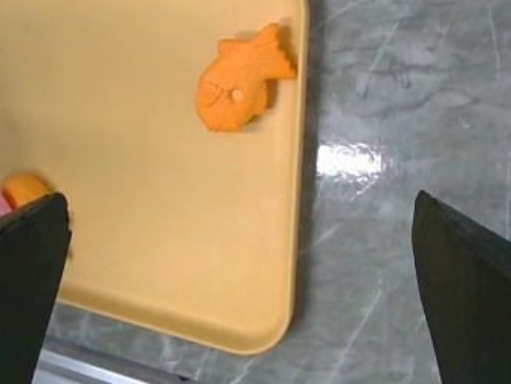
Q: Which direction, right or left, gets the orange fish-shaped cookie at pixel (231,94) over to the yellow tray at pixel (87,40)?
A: left
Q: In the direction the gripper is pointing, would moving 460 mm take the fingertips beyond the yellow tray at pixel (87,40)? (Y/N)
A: Y
